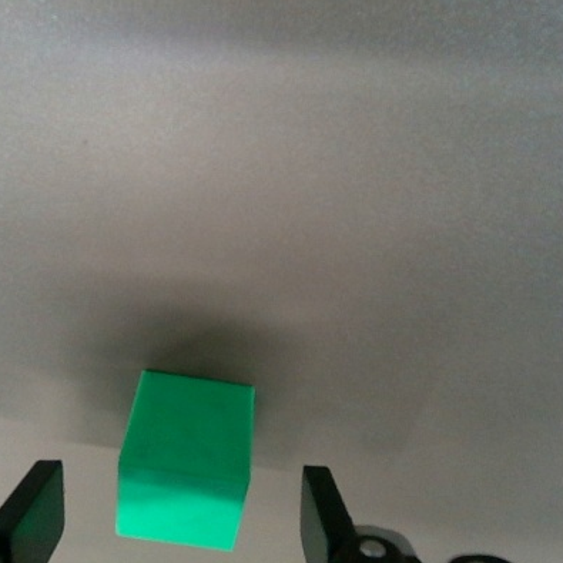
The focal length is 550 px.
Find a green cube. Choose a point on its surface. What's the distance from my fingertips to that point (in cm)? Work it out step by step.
Where the fingertips would meet: pixel (179, 509), depth ≈ 16.4 cm
Green cube: pixel (186, 455), depth ≈ 14.7 cm
Forward = object depth − fingertip depth = 14.7 − 16.4 = -1.7 cm
Right of the fingertips ≈ 0.3 cm
Down from the fingertips ≈ -2.1 cm
Distance = √(forward² + right² + down²) = √((-1.7)² + 0.3² + (-2.1)²) = 2.7 cm
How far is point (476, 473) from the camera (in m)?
0.180
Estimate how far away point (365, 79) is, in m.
0.112
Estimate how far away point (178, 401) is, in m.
0.161
